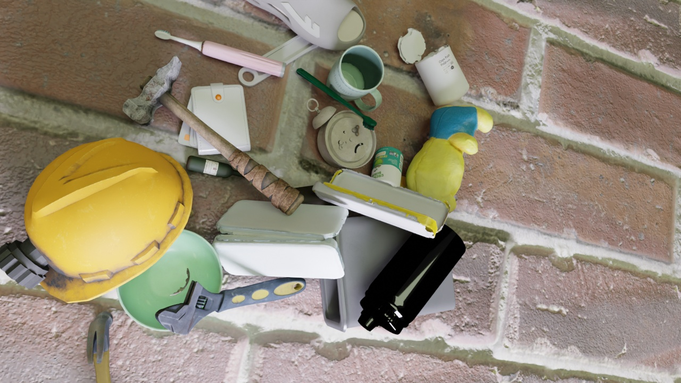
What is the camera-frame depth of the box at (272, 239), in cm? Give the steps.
Edge pixels: (212, 244), (340, 252)
True size parallel to the image plane ≈ 20.8 cm
Apparent size = √((340 − 212)² + (252 − 244)²) = 128 px
Focal length ≈ 490 px
Depth = focal length × true size / apparent size = 490 × 20.8 / 128 = 79.6 cm
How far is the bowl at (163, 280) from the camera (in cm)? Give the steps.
Edge pixels: (133, 320), (214, 248)
True size parallel to the image plane ≈ 16.6 cm
Apparent size = √((214 − 133)² + (320 − 248)²) = 108 px
Depth = focal length × true size / apparent size = 490 × 16.6 / 108 = 75.3 cm
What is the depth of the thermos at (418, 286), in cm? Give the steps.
Edge pixels: (451, 228), (368, 330)
True size parallel to the image plane ≈ 21.1 cm
Apparent size = √((451 − 368)² + (330 − 228)²) = 132 px
Depth = focal length × true size / apparent size = 490 × 21.1 / 132 = 78.3 cm
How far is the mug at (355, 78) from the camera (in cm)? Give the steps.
Edge pixels: (361, 45), (361, 110)
True size parallel to the image plane ≈ 11.8 cm
Apparent size = 110 − 45 = 65 px
Depth = focal length × true size / apparent size = 490 × 11.8 / 65 = 89.0 cm
